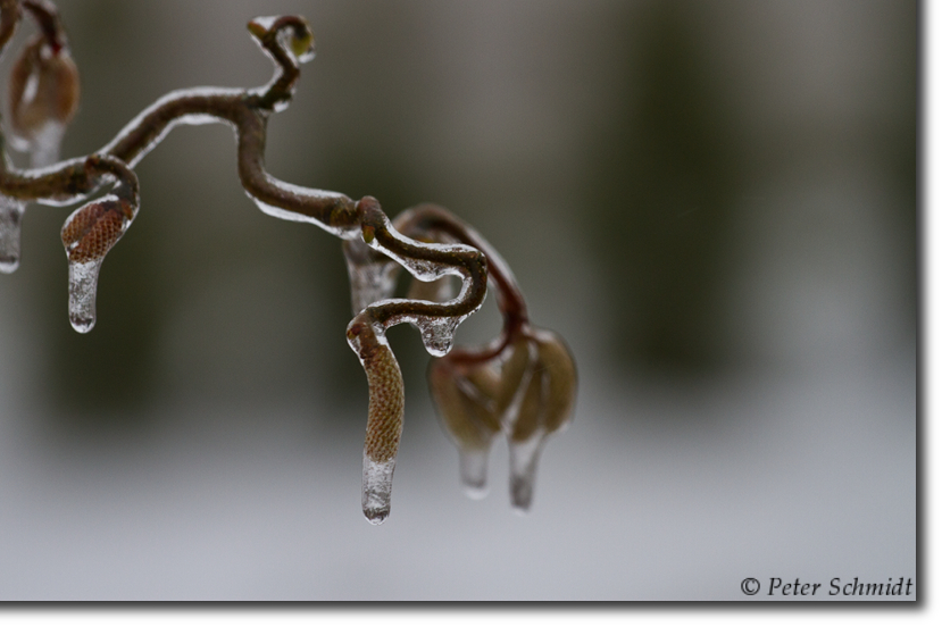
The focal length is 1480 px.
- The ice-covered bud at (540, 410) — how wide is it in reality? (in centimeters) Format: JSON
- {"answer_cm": 0.8}
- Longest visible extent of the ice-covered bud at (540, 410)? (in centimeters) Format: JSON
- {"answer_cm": 2.4}
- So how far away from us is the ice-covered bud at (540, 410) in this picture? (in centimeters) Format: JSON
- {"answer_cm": 19.9}
